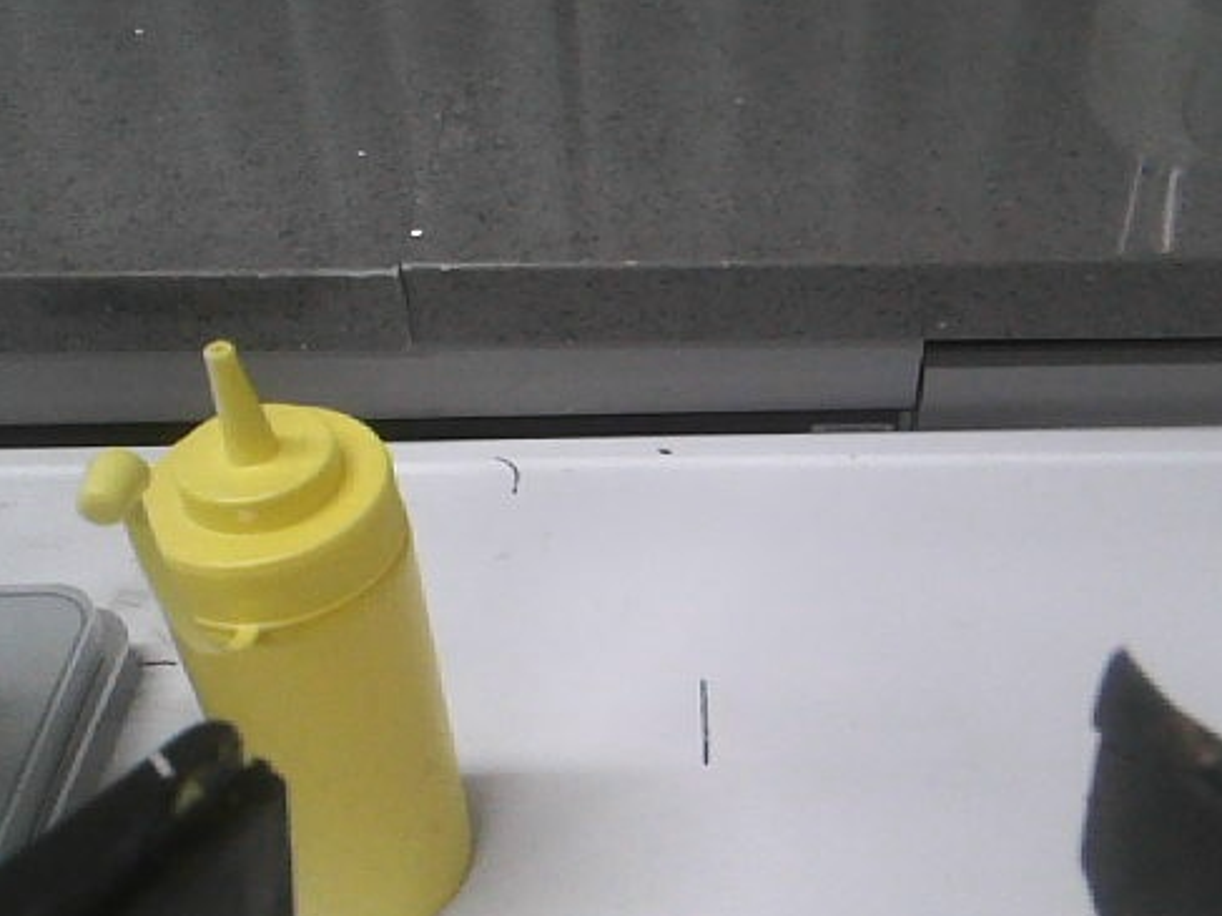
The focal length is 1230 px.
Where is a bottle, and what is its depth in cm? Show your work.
Pixel: (272, 540)
Endpoints: (199, 696), (421, 579)
Size in pixels = √((421 - 199)² + (696 - 579)²) = 251 px
Physical size ≈ 5.9 cm
Depth = focal length · physical size / size in pixels = 1230 · 5.9 / 251 = 28.9 cm
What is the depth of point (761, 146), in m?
0.592
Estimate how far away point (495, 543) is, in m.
0.518
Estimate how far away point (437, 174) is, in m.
0.574
